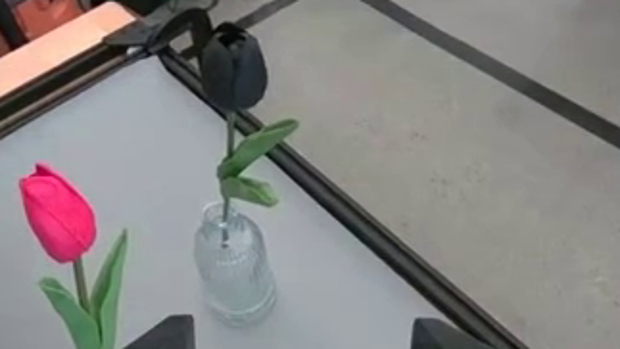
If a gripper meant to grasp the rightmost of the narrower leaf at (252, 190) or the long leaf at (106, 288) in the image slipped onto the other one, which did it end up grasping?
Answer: The long leaf.
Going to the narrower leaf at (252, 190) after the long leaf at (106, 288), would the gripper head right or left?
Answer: Right.
